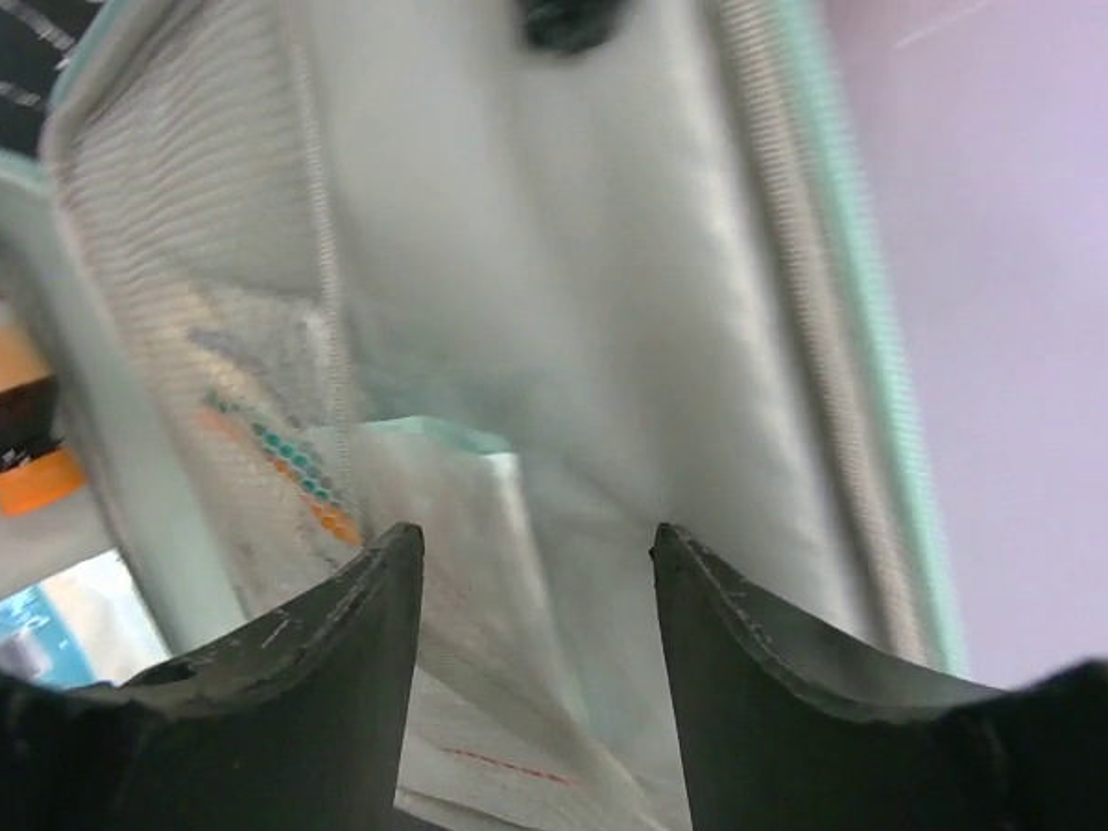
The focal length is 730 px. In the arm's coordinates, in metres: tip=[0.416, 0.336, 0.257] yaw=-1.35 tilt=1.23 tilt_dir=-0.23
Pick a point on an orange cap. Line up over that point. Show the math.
Orange cap: pixel (19, 490)
Where the gripper would land: (541, 545)
Offset right in the image ≈ -0.038 m
Offset up in the image ≈ 0.021 m
Image right, in the arm's axes = (cos(yaw), sin(yaw)) = (cos(-1.35), sin(-1.35)) = (0.219, -0.976)
Image up, in the arm's axes = (-sin(yaw), cos(yaw)) = (0.976, 0.219)
Move = offset right × image right + offset up × image up = -0.038 × (0.219, -0.976) + 0.021 × (0.976, 0.219) = (0.012, 0.042) m
New position = tip + move = (0.416, 0.336) + (0.012, 0.042) = (0.428, 0.378) m
Length of the move = √(0.012² + 0.042²) = 0.044 m
Lined up already (within 0.02 m)? 0.044 ≥ 0.02, so no
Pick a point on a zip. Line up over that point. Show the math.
Zip: pixel (778, 84)
Where the gripper would land: (541, 545)
Offset right in the image ≈ -0.032 m, after correcting for the viewing angle (in raw pixels, the point is right of the landing spot)
Offset up in the image ≈ 0.056 m
Image right, in the arm's axes = (cos(yaw), sin(yaw)) = (cos(-1.35), sin(-1.35)) = (0.219, -0.976)
Image up, in the arm's axes = (-sin(yaw), cos(yaw)) = (0.976, 0.219)
Move = offset right × image right + offset up × image up = -0.032 × (0.219, -0.976) + 0.056 × (0.976, 0.219) = (0.048, 0.043) m
New position = tip + move = (0.416, 0.336) + (0.048, 0.043) = (0.464, 0.379) m
Length of the move = √(0.048² + 0.043²) = 0.064 m
Lined up already (within 0.02 m)? 0.064 ≥ 0.02, so no
